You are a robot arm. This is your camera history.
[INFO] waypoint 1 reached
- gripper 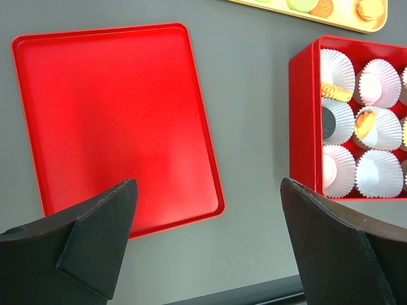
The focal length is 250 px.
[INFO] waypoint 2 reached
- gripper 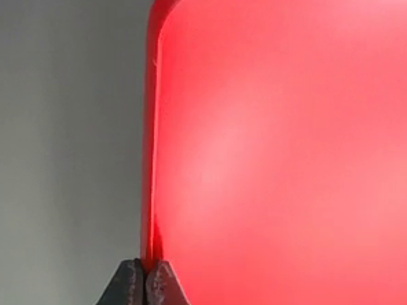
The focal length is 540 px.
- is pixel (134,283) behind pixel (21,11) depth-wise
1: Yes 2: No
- 2
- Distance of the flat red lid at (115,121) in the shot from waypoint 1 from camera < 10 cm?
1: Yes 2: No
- 2
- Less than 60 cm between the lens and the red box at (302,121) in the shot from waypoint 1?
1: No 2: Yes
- 2
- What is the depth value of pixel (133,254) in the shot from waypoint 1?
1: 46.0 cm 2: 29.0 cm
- 2
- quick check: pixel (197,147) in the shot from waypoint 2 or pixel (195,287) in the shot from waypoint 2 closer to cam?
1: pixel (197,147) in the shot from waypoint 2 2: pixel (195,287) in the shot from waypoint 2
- 1
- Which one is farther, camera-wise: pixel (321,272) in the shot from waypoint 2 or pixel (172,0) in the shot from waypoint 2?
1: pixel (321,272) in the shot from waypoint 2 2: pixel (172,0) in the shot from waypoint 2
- 1
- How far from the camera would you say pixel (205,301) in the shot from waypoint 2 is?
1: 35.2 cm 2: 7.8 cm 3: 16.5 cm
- 3
